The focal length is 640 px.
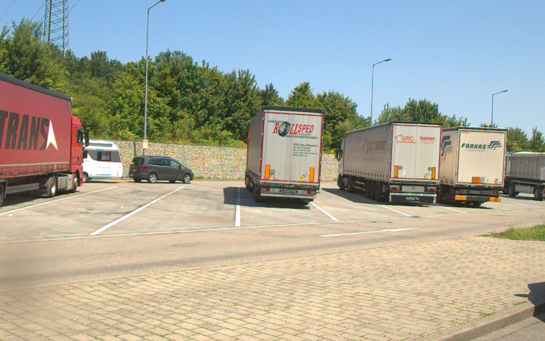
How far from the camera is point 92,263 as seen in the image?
10.3 metres

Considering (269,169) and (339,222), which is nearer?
(339,222)

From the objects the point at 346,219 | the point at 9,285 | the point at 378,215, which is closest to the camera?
the point at 9,285

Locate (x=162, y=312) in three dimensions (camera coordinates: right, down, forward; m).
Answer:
(-1.12, 1.37, 6.50)

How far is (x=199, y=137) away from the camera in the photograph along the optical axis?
55926 mm

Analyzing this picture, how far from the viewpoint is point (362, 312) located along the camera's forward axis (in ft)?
22.4

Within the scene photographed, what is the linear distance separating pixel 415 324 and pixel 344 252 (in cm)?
509

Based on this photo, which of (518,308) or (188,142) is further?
(188,142)

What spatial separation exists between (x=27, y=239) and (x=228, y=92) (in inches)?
1827

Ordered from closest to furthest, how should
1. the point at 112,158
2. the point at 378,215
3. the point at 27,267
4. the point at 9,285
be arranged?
the point at 9,285 → the point at 27,267 → the point at 378,215 → the point at 112,158

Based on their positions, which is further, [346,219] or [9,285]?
[346,219]

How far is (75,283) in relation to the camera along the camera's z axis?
754 cm

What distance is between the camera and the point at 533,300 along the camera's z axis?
25.6 ft

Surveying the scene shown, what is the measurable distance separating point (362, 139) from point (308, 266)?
99.4 ft

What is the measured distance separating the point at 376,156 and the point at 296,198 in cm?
759

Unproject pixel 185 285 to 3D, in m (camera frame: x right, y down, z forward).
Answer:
(-1.09, 1.38, 8.07)

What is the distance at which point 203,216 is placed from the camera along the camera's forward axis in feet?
70.1

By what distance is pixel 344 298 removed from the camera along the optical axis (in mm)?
7549

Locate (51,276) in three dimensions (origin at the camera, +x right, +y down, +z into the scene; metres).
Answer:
(-3.09, 1.41, 8.91)

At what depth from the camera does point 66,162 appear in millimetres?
27236

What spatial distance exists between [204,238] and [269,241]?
1.60m

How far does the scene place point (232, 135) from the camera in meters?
59.1

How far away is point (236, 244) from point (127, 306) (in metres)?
7.34
